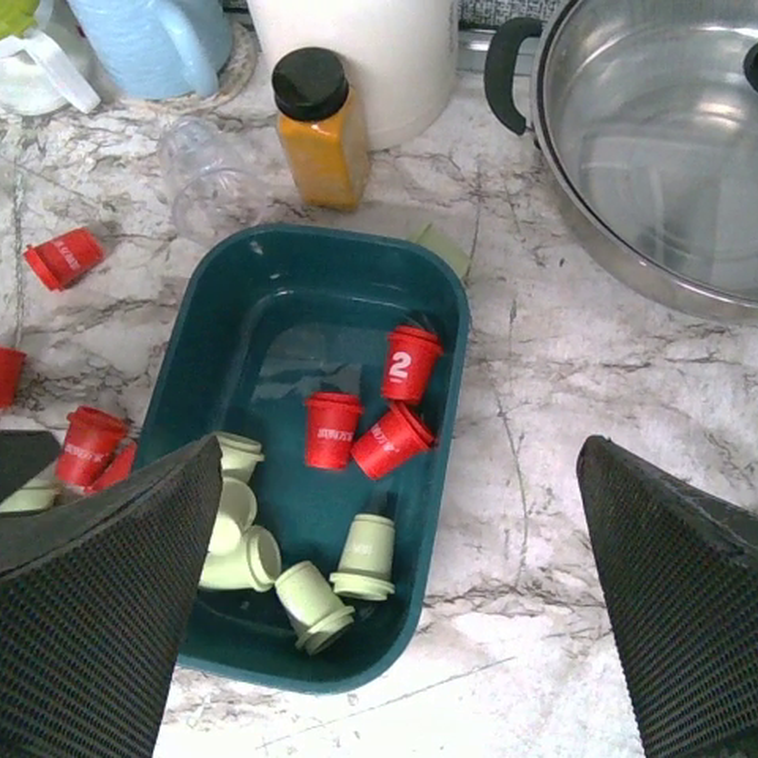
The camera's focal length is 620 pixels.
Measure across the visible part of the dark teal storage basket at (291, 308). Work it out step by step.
Actual size ~ 24.4 cm
Edge pixels: (255, 683), (331, 230)
Apparent size = sqrt((331 - 255)**2 + (683 - 230)**2) = 459 px
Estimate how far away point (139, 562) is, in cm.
10.3
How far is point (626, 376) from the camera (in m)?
0.397
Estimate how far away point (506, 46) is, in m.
0.371
